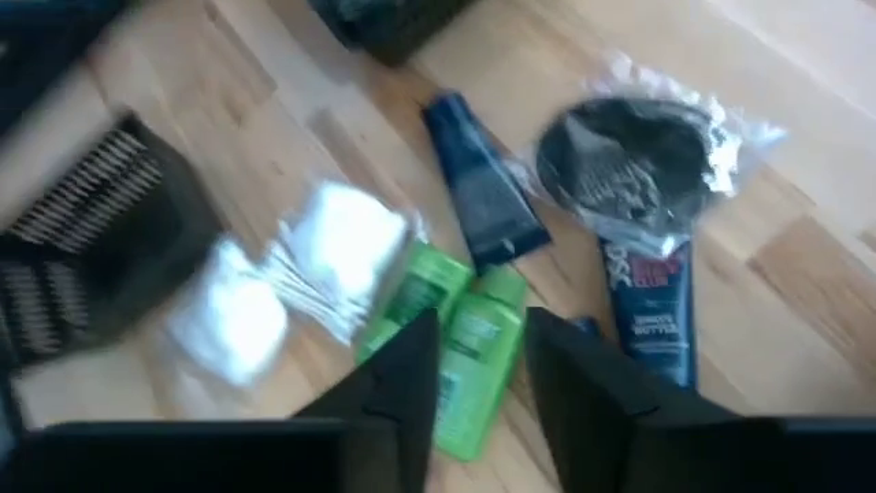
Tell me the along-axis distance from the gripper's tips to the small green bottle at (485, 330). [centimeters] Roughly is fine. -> That'd be 10 cm.
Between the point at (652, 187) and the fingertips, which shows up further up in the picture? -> In the picture, the point at (652, 187) appears further up.
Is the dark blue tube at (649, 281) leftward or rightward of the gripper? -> right
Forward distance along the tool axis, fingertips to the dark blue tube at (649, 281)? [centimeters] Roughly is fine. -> Something like 10 cm.
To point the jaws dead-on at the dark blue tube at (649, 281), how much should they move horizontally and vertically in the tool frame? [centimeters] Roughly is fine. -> Go 9 cm to the right and 4 cm down.
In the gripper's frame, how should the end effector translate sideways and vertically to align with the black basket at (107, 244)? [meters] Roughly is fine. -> The alignment correction needed for the black basket at (107, 244) in the tool frame is 0.28 m to the left and 0.06 m down.
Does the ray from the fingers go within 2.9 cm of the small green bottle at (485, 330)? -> No.
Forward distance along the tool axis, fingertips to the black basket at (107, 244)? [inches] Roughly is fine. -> 9 in or so.
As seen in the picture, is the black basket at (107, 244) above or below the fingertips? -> The black basket at (107, 244) appears above the fingertips in the picture.
